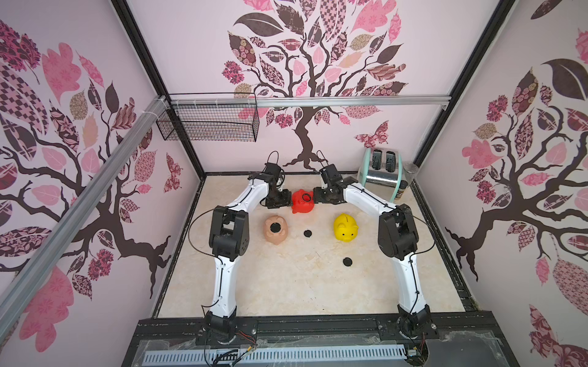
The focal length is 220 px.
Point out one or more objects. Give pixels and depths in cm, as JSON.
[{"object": "peach piggy bank", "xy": [276, 228], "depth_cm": 90.8}, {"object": "black plug", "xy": [275, 227], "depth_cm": 91.3}, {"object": "black plug", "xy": [348, 262], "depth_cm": 90.8}, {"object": "black base frame", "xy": [430, 340], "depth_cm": 73.7}, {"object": "white slotted cable duct", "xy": [283, 353], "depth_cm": 71.4}, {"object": "glass jar behind toaster", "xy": [410, 171], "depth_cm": 104.3}]
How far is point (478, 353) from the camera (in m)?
0.729
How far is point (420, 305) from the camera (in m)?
0.644
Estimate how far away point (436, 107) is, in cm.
101.2
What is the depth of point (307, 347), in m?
0.728
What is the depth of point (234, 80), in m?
0.889
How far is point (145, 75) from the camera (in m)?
0.817
